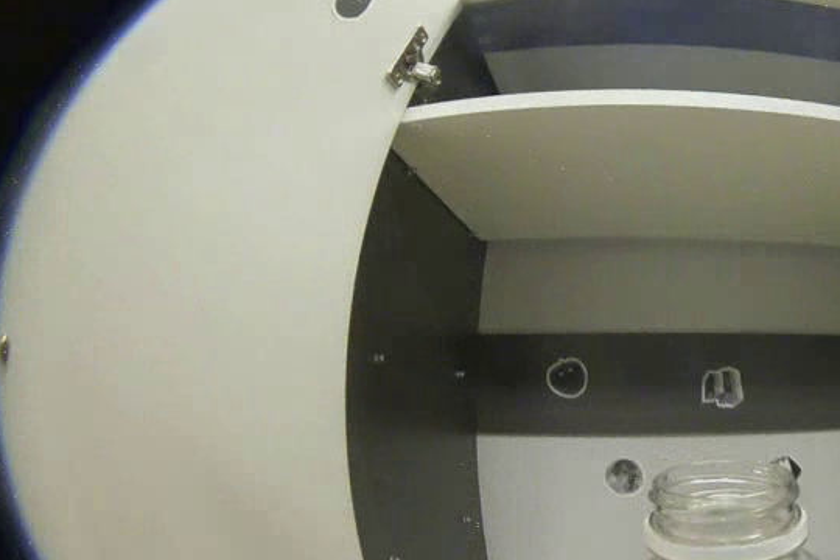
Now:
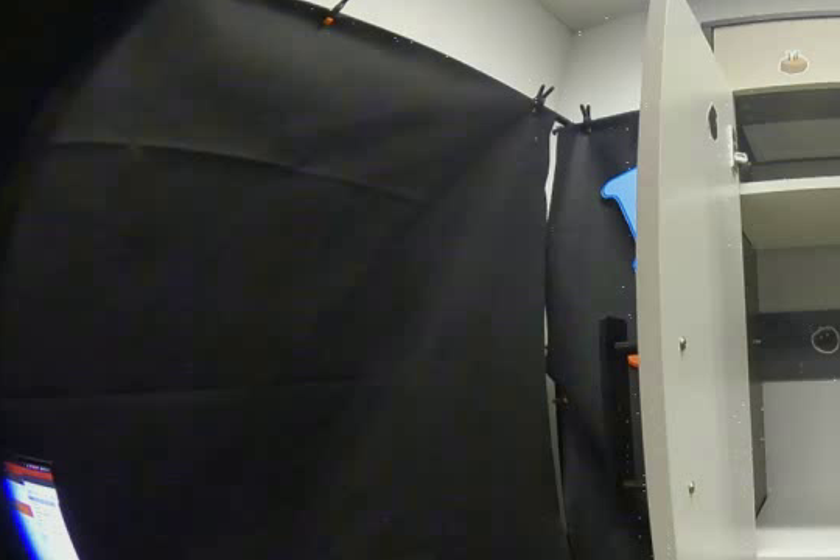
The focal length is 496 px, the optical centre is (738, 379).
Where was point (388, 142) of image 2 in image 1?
out of view
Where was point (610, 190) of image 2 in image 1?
hidden
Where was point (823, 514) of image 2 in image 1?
out of view
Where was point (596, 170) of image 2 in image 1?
hidden
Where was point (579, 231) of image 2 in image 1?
hidden
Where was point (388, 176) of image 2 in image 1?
out of view
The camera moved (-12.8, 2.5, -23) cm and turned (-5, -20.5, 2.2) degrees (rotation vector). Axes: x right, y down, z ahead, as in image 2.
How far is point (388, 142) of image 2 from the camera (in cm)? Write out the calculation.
Same point in image 1: out of view, so can't triangulate
Depth by eye ≈ 61.1 cm
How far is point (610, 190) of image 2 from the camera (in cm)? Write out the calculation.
Same point in image 1: hidden, so can't triangulate
Depth by eye ≈ 108.9 cm
